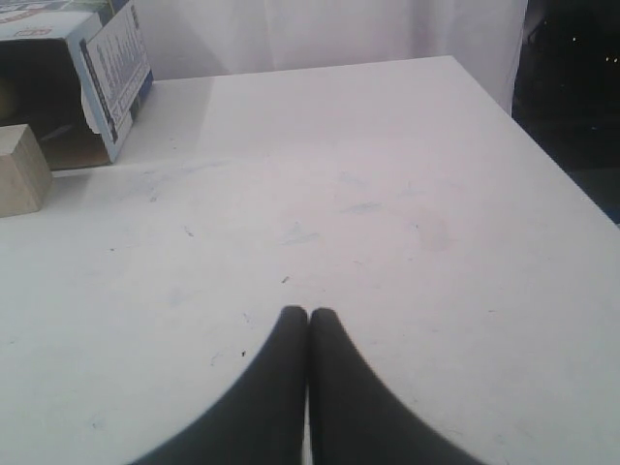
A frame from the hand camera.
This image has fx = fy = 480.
Tell me the along-axis distance from the gripper's tips to the cube located at (18, 171).
Answer:
248 millimeters.
Would you say the cube located at (18, 171) is left or right of the gripper?
Answer:
Left.
